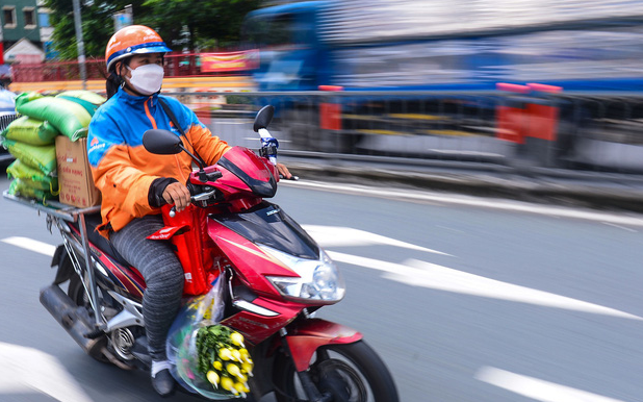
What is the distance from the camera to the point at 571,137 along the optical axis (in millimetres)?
6802

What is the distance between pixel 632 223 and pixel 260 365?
4.51 metres

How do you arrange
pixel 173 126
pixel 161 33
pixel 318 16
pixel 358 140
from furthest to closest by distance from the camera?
1. pixel 161 33
2. pixel 318 16
3. pixel 358 140
4. pixel 173 126

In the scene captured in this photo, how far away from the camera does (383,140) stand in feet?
27.6

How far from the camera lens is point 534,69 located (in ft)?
33.0

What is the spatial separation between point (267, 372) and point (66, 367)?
59.6 inches

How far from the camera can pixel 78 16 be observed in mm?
26688

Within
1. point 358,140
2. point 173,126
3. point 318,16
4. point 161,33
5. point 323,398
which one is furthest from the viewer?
point 161,33

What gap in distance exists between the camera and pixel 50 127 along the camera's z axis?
3327 millimetres

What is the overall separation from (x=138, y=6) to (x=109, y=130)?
25.8 meters

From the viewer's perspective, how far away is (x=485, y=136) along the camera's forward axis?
7435 millimetres

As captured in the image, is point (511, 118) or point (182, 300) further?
point (511, 118)

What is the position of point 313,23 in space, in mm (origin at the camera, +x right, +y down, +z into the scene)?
(-151, -3390, 12732)

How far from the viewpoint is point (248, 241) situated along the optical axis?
8.60 feet

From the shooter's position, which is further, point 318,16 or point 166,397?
point 318,16

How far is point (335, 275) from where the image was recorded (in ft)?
8.62

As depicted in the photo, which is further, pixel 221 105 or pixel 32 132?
pixel 221 105

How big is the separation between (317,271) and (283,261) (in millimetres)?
139

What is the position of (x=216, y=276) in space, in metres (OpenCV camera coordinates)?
(-0.45, 0.32, 2.84)

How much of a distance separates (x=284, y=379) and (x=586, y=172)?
4.98 m

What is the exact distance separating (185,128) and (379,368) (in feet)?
5.51

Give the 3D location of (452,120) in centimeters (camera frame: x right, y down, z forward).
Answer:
(152, -94, 779)

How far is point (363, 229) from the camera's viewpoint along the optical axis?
616 centimetres
